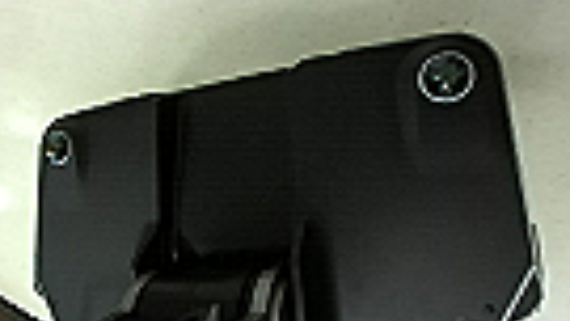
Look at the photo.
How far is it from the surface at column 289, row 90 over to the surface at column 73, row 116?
In the real scene, the surface at column 289, row 90 and the surface at column 73, row 116 are separated by 34.6 cm, point to point.
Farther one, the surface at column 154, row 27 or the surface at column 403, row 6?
Checking the surface at column 154, row 27 against the surface at column 403, row 6, the farther from the camera turns out to be the surface at column 154, row 27.
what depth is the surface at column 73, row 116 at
Relative to the camera, the surface at column 73, row 116 sits at a depth of 56.8 cm.
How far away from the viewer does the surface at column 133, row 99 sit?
The surface at column 133, row 99 appears at a camera distance of 53.9 cm.
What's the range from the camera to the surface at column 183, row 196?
The surface at column 183, row 196 sits 51.8 cm from the camera.
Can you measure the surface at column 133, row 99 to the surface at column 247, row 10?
The distance of the surface at column 133, row 99 from the surface at column 247, row 10 is about 37.1 cm.
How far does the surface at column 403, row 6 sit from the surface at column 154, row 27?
In the real scene, the surface at column 154, row 27 and the surface at column 403, row 6 are separated by 54.0 cm, point to point.
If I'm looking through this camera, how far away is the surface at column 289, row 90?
In this image, the depth of the surface at column 289, row 90 is roughly 44.3 cm.
